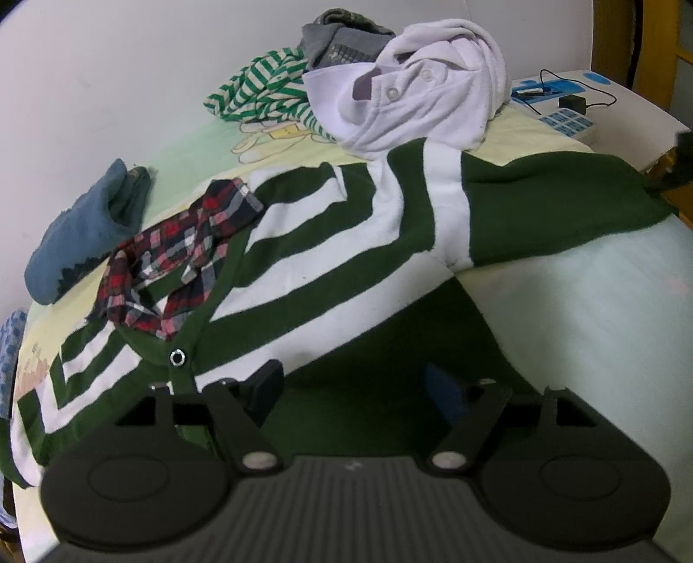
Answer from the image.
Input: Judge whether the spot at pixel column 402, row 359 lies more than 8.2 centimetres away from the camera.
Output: Yes
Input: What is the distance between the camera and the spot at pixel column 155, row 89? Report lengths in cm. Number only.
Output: 36.5
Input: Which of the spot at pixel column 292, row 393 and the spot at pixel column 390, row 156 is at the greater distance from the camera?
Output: spot at pixel column 390, row 156
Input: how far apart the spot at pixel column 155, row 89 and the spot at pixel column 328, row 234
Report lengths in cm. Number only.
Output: 44.1
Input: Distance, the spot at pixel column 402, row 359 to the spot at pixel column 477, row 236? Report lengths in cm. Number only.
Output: 9.3
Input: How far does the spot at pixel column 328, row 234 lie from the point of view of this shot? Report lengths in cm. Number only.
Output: 21.6
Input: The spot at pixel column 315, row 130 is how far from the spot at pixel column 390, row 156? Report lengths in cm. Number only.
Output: 14.8
